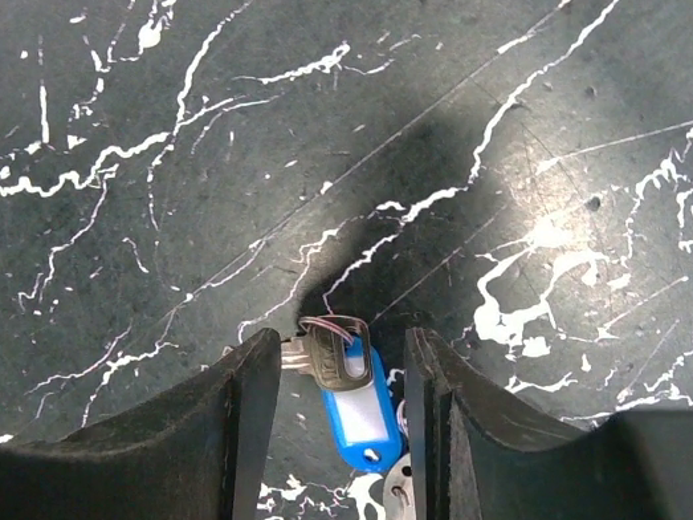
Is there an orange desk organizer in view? no
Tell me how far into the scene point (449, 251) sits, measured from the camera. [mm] 154
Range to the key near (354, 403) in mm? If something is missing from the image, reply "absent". 168
